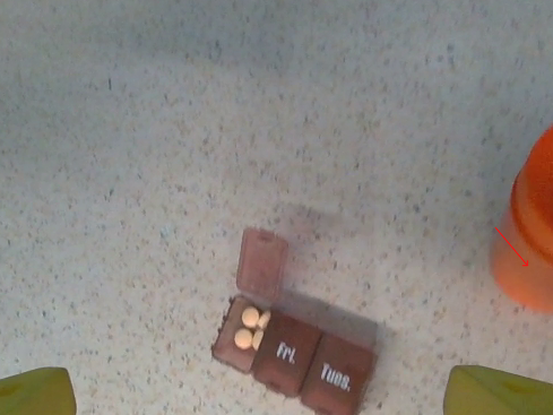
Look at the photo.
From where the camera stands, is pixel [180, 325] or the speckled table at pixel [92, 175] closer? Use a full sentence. Between the speckled table at pixel [92, 175] and pixel [180, 325], the nearer to the camera turns out to be pixel [180, 325].
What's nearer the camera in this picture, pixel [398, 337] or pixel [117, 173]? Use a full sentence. Between pixel [398, 337] and pixel [117, 173], the one that comes first in depth is pixel [398, 337].
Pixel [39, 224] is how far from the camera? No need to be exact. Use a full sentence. Relative to the camera, pixel [39, 224] sits at a depth of 0.35 m.
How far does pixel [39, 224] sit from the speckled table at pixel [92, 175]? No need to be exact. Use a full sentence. A straight line from the speckled table at pixel [92, 175] to pixel [39, 224] would be 0.06 m long.
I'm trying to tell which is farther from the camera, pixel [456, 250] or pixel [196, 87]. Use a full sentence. Comparing pixel [456, 250] with pixel [196, 87], the object at greater depth is pixel [196, 87].
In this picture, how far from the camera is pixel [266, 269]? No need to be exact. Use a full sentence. Pixel [266, 269] is at a depth of 0.24 m.
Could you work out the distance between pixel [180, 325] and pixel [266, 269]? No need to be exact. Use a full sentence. A string stretched from pixel [180, 325] to pixel [266, 269] would measure 0.08 m.
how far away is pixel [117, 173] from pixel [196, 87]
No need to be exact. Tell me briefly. Straight-line distance, pixel [196, 87] to pixel [117, 173]: 0.09 m.
